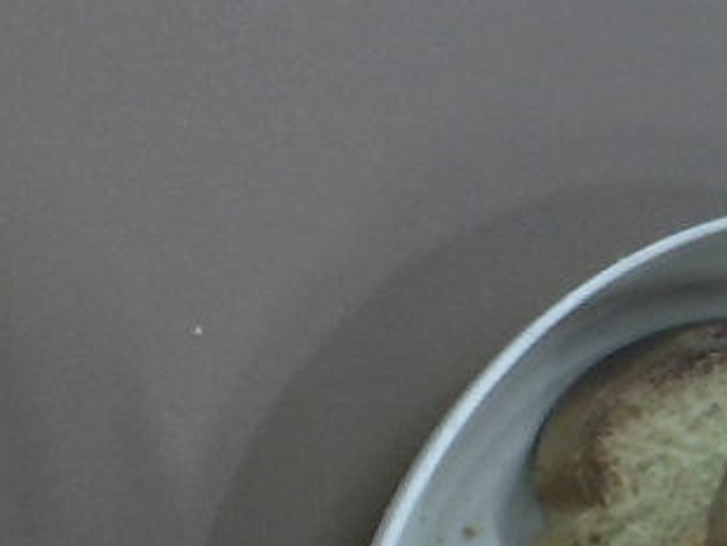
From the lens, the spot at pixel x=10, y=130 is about 176 mm away.
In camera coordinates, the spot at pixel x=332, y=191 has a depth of 198 mm.
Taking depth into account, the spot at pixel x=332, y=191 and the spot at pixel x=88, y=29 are 51 mm apart.
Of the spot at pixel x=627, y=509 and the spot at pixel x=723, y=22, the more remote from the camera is the spot at pixel x=723, y=22.
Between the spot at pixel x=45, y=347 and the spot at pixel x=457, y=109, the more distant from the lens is the spot at pixel x=457, y=109.
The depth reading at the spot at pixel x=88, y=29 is 182 mm.
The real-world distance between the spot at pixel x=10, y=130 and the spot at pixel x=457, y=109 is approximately 83 mm.
